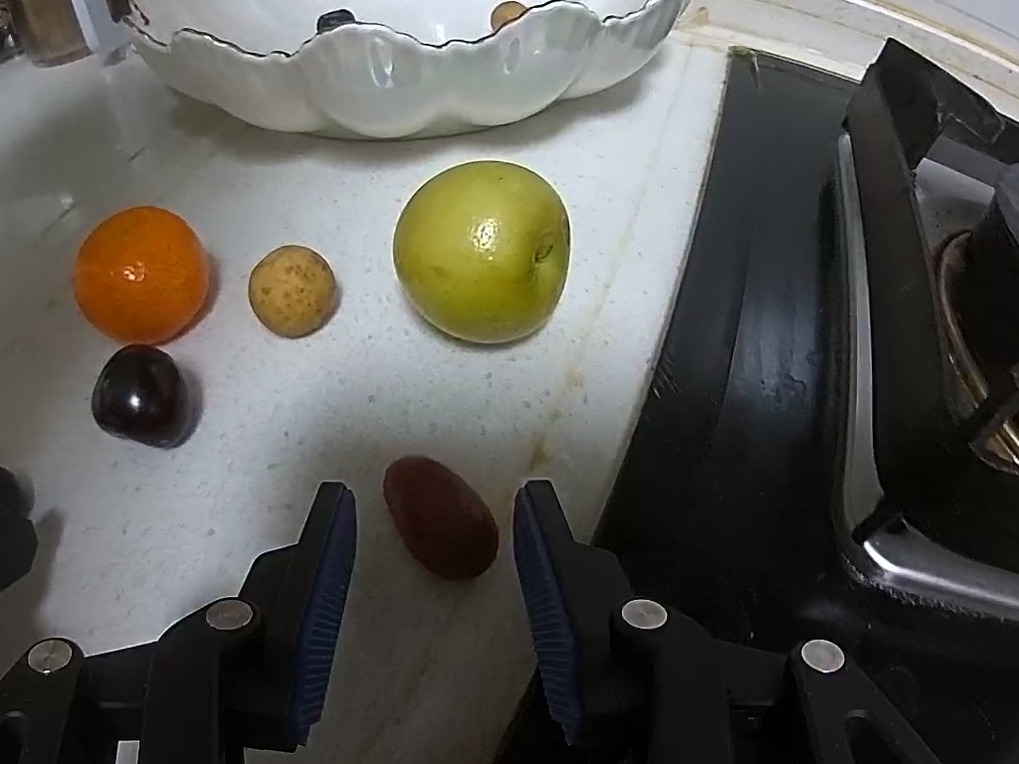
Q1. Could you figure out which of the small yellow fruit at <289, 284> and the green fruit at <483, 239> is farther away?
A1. The small yellow fruit is further away.

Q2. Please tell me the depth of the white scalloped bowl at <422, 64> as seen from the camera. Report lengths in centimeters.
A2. Depth: 18.1 centimeters.

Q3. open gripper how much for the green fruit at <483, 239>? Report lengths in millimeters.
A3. Probably around 45 millimeters.

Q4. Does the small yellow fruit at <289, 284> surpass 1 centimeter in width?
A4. yes

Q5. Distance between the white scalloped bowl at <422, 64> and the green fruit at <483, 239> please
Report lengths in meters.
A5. Best guess: 0.074 meters.

